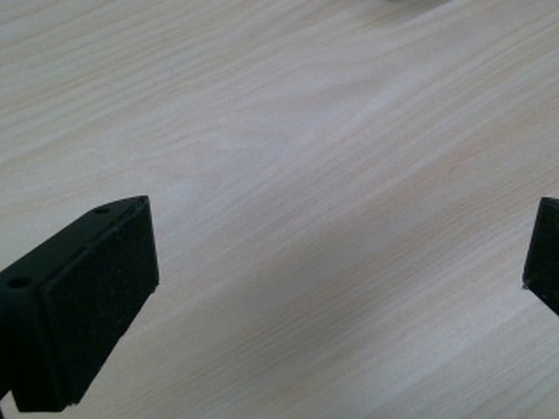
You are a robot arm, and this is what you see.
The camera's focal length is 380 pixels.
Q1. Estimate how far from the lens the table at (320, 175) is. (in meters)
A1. 0.19 m

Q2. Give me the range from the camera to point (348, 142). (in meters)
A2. 0.19 m

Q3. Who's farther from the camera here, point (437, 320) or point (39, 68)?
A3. point (39, 68)

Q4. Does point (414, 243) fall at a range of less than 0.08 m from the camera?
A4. no

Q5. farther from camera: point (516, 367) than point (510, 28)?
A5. no

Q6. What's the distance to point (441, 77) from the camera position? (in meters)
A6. 0.20 m

